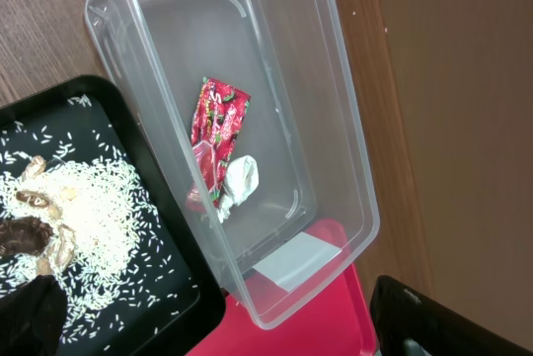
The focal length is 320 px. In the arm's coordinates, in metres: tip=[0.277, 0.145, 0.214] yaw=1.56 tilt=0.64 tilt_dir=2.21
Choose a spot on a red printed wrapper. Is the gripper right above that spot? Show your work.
Red printed wrapper: pixel (223, 100)
Going straight down, the gripper lands at: (91, 196)
Offset right in the picture ≈ 0.129 m
Offset up in the picture ≈ 0.094 m
Picture right, in the arm's axes = (cos(yaw), sin(yaw)) = (cos(1.56), sin(1.56)) = (0.011, 1.000)
Picture up, in the arm's axes = (-sin(yaw), cos(yaw)) = (-1.000, 0.011)
Move = offset right * picture right + offset up * picture up = 0.129 * (0.011, 1.000) + 0.094 * (-1.000, 0.011) = (-0.093, 0.130) m
Goal = tip + move = (0.277, 0.145) + (-0.093, 0.130) = (0.184, 0.275) m
Distance to move = sqrt((-0.093)^2 + 0.130^2) = 0.160 m
Lined up (within 0.02 m)? 0.160 >= 0.02, so no
